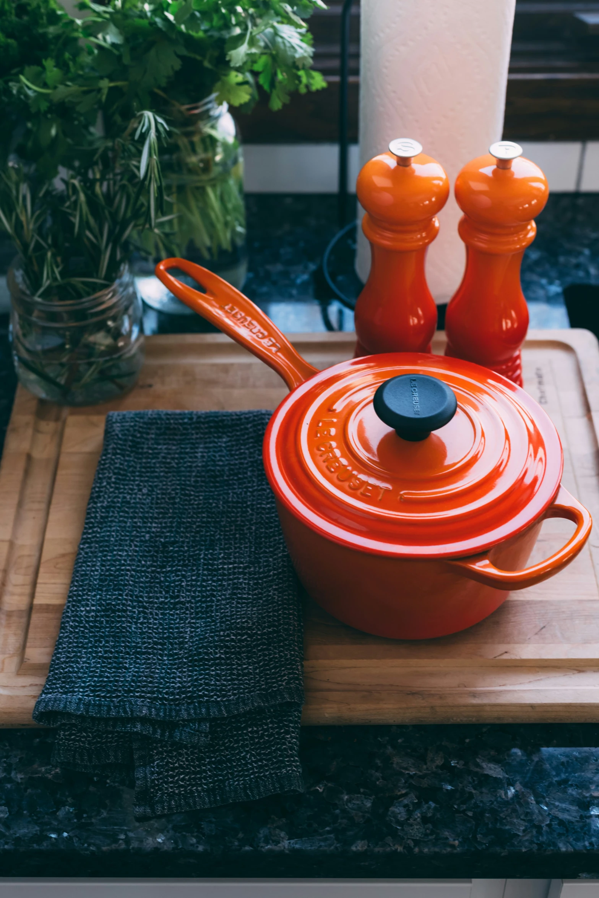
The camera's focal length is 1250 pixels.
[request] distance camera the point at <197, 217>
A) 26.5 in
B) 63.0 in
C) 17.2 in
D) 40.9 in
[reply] D
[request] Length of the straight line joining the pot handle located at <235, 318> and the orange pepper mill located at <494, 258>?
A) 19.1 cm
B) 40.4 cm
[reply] A
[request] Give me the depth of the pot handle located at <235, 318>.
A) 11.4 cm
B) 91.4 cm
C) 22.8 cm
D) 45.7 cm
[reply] B
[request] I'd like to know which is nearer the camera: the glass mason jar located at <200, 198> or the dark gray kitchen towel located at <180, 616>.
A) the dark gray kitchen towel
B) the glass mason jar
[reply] A
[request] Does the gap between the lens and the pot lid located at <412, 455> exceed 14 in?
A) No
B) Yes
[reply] B
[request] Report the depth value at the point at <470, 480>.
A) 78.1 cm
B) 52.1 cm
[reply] A
